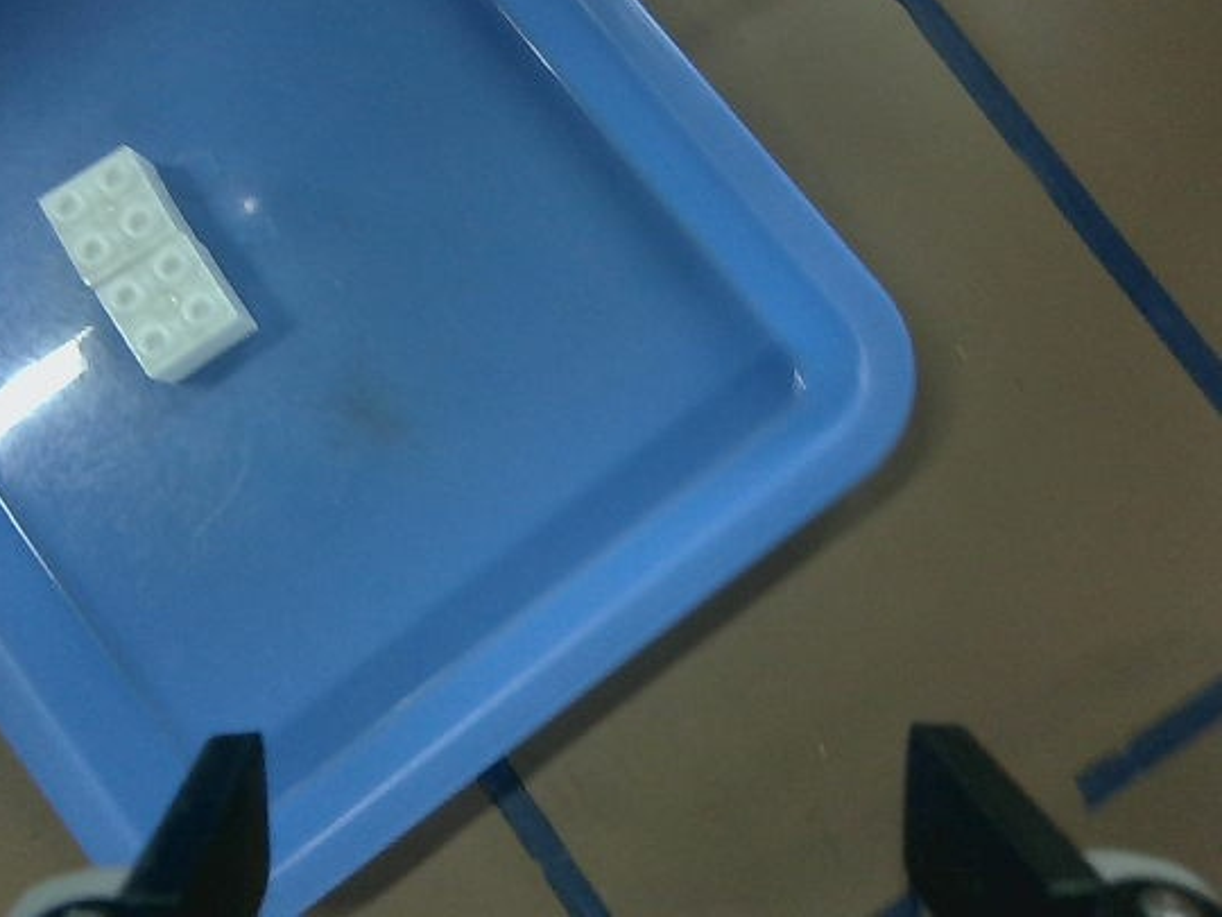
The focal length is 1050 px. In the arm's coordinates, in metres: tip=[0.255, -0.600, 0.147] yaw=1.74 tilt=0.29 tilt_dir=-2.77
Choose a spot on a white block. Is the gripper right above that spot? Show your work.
White block: at (177, 315)
Where the gripper would land: (578, 668)
Offset right in the image ≈ -0.114 m
Offset up in the image ≈ 0.102 m
Image right, in the arm's axes = (cos(yaw), sin(yaw)) = (cos(1.74), sin(1.74)) = (-0.168, 0.986)
Image up, in the arm's axes = (-sin(yaw), cos(yaw)) = (-0.986, -0.168)
Move = offset right × image right + offset up × image up = -0.114 × (-0.168, 0.986) + 0.102 × (-0.986, -0.168) = (-0.081, -0.130) m
Target = tip + move = (0.255, -0.600) + (-0.081, -0.130) = (0.174, -0.730) m
Length of the move = √((-0.081)² + (-0.130)²) = 0.153 m
Lined up (within 0.02 m)? 0.153 ≥ 0.02, so no
